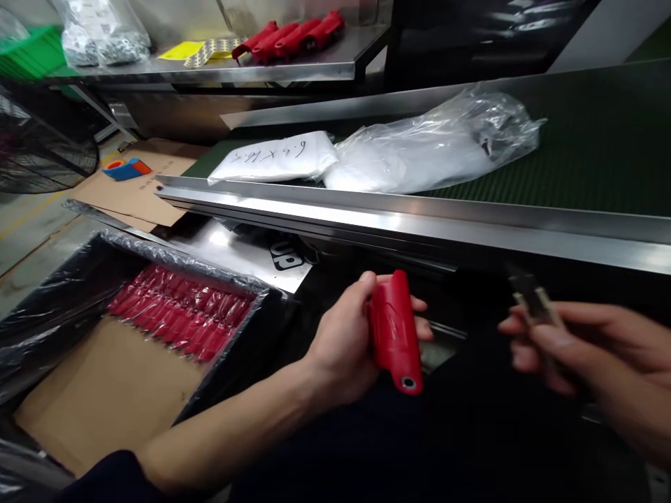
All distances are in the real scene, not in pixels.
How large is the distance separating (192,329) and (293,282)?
10.99 inches

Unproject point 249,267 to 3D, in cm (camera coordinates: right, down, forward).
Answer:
(-23.8, 5.9, 58.9)

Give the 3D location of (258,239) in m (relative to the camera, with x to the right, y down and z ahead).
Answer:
(-0.228, -0.046, 0.636)

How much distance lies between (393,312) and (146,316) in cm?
62.9

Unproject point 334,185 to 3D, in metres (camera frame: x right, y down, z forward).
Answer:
(-0.003, -0.136, 0.348)

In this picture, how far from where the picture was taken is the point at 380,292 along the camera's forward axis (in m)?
0.219

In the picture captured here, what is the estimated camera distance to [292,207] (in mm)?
356

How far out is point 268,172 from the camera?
0.377 meters

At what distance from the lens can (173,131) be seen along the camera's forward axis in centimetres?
76.4

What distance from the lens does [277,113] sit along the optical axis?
554 mm

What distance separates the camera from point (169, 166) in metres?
0.739

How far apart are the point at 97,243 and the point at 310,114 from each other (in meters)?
0.653

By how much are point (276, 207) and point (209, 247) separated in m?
0.402

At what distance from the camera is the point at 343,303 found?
0.183m

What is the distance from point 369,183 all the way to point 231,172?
0.243 meters

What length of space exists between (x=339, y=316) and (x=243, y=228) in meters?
0.584

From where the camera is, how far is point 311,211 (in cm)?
34.4

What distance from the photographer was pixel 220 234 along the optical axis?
0.655 m
